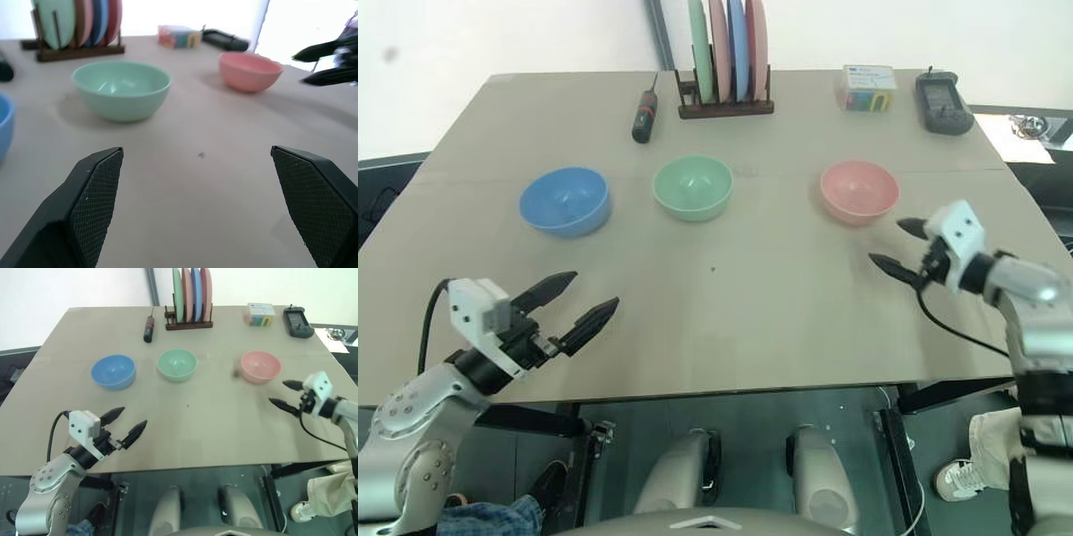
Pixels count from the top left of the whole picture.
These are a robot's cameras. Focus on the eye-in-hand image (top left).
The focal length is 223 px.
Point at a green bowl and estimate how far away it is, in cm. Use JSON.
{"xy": [121, 90], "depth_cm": 36.6}
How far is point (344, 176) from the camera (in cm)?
6.8
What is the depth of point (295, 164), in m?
0.084
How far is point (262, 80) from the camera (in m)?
0.423
